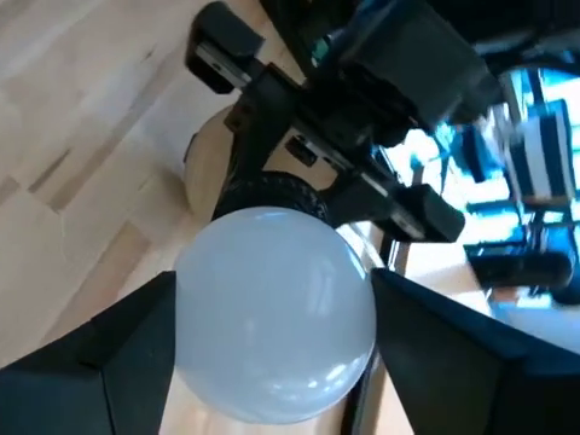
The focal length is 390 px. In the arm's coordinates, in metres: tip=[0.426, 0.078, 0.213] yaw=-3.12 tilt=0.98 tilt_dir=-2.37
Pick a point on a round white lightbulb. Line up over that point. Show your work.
Round white lightbulb: at (273, 317)
Going straight down, the gripper lands at: (279, 284)
Offset right in the picture ≈ -0.015 m
Offset up in the picture ≈ -0.009 m
Picture right, in the arm's axes = (cos(yaw), sin(yaw)) = (cos(-3.12), sin(-3.12)) = (-1.000, -0.022)
Picture up, in the arm's axes = (-sin(yaw), cos(yaw)) = (0.022, -1.000)
Move = offset right × picture right + offset up × picture up = -0.015 × (-1.000, -0.022) + (-0.009) × (0.022, -1.000) = (0.015, 0.009) m
New position = tip + move = (0.426, 0.078) + (0.015, 0.009) = (0.441, 0.087) m
Distance to move = √(0.015² + 0.009²) = 0.017 m
Lined up already (within 0.02 m)? 0.017 < 0.02, so yes
